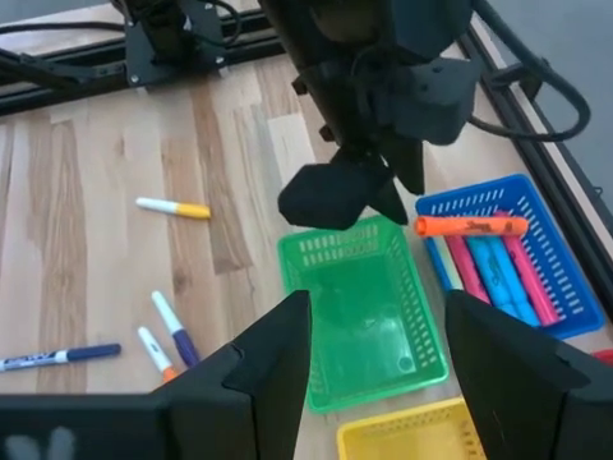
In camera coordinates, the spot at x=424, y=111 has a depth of two hundred fifty-one millimetres.
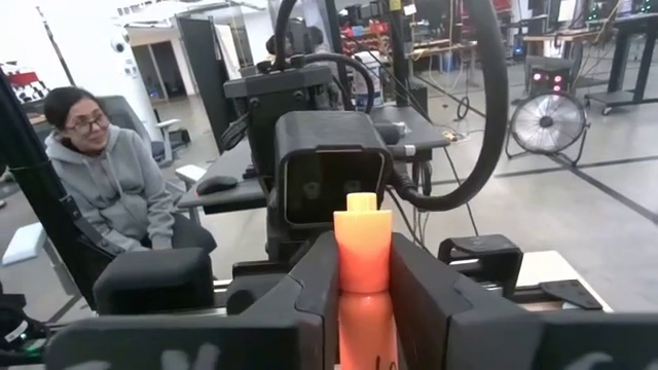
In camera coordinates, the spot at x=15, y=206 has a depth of three thousand three hundred nine millimetres.
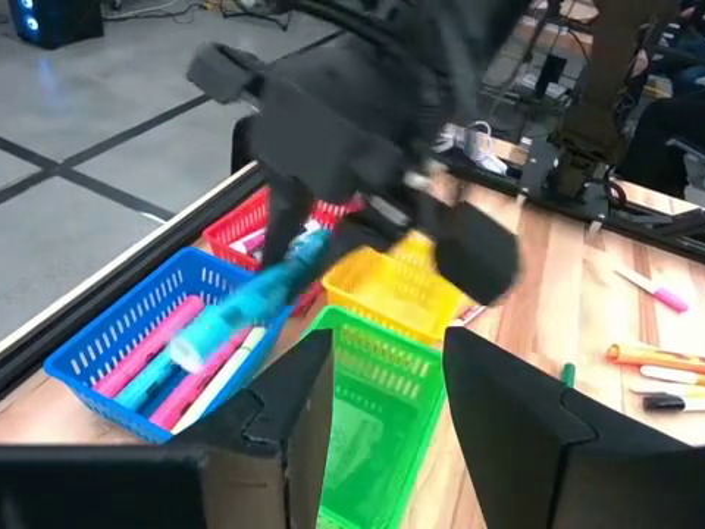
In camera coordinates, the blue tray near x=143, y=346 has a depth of three hundred seventy-three millimetres.
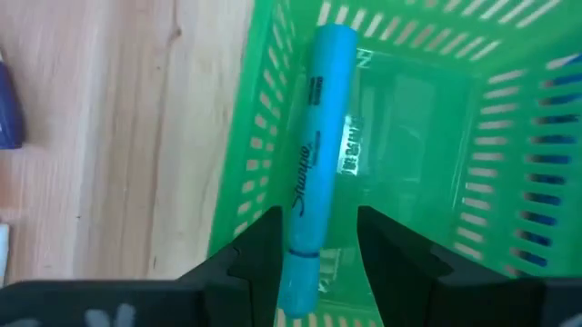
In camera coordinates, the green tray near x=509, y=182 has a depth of one hundred twenty-one millimetres.
